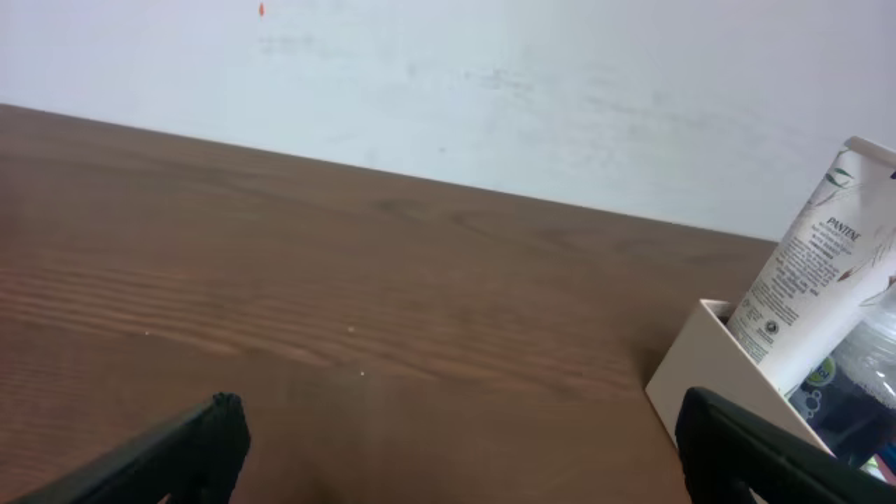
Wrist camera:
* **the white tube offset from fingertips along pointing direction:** 13.5 cm
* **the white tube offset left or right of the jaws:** 19.6 cm to the right
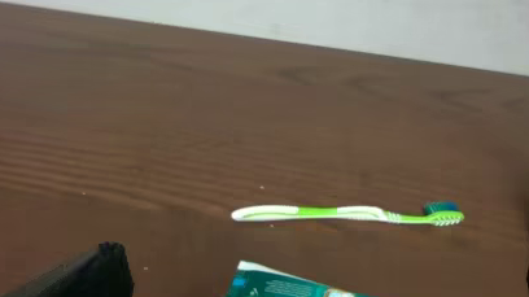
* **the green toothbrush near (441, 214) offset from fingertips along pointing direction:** 20.6 cm
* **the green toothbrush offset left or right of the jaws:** 10.1 cm to the right
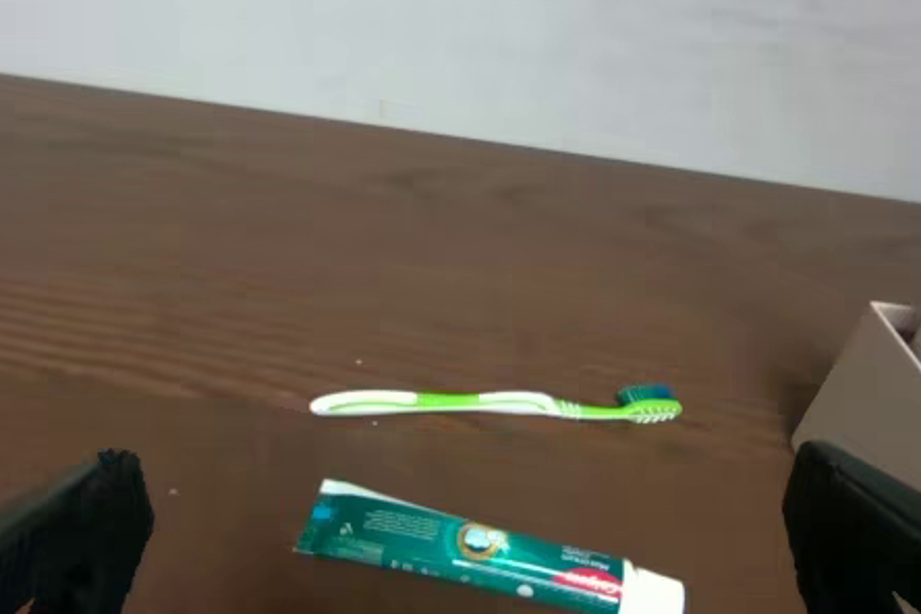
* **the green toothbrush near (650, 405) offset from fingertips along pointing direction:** 20.6 cm
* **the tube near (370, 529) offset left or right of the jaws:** 3.1 cm to the left
